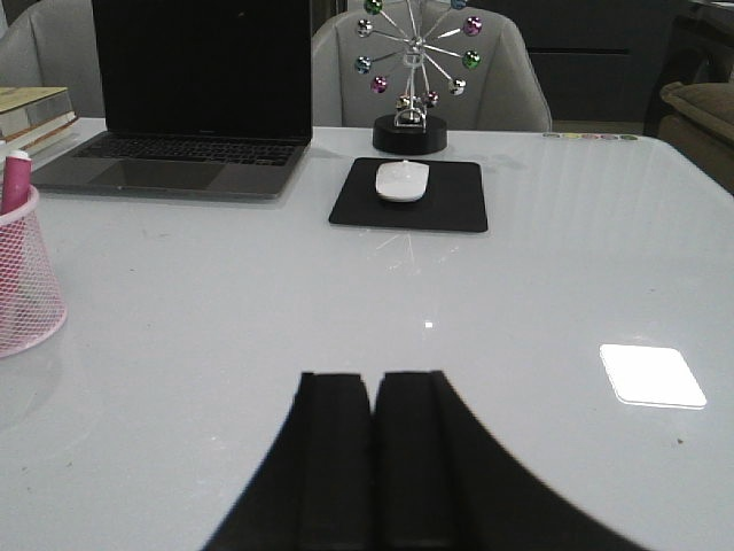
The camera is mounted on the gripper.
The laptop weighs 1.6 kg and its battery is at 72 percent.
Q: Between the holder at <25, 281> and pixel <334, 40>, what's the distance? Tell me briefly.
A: Roughly 76.3 cm.
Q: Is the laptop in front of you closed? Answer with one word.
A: No
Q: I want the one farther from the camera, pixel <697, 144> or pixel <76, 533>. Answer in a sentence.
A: I think pixel <697, 144>.
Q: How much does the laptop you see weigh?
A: The laptop weighs 1.6 kg.
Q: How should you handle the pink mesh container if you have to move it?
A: Grip gently and keep it upright
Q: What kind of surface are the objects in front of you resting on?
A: A glossy white tabletop
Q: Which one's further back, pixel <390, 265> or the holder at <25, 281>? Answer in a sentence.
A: The farther one is pixel <390, 265>.
